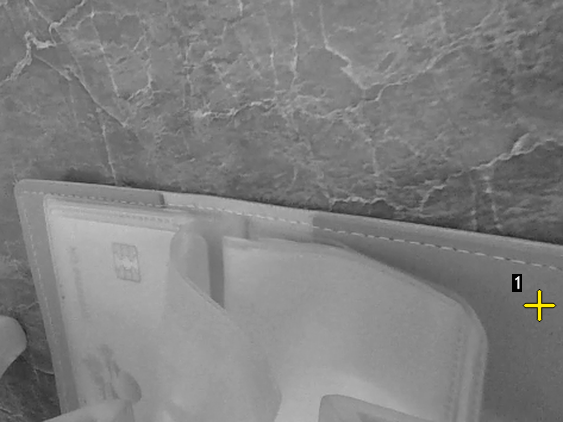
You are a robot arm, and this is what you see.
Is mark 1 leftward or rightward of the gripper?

right

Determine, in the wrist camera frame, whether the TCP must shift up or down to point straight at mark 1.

up

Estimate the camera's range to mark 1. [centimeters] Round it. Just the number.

9

